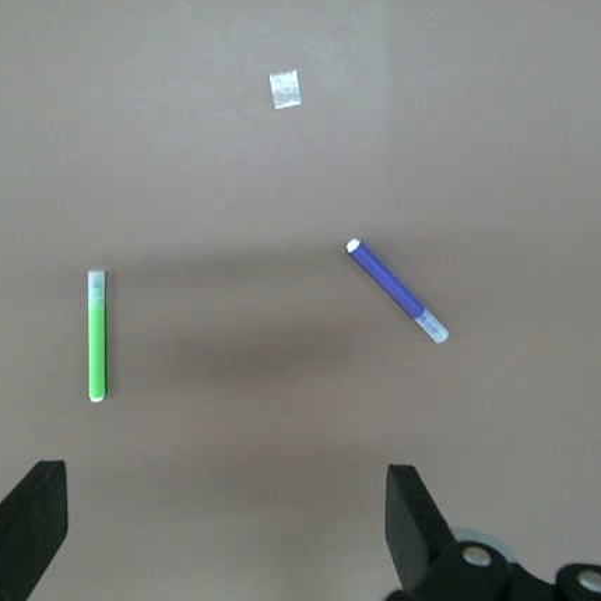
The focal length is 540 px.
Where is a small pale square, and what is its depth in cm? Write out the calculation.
Location: (285, 91)
Edge pixels: (282, 73), (288, 106)
Size in the image = sqrt((288 - 282)**2 + (106 - 73)**2) = 34 px
Actual size ~ 2.9 cm
Depth = focal length * actual size / size in the image = 540 * 2.9 / 34 = 46.1 cm
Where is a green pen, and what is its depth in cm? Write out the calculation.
Location: (97, 336)
Edge pixels: (97, 270), (97, 401)
Size in the image = 401 - 270 = 131 px
Actual size ~ 13.3 cm
Depth = focal length * actual size / size in the image = 540 * 13.3 / 131 = 54.8 cm
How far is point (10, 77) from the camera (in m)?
0.48
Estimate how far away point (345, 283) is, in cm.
51.6
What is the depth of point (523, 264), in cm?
50.9
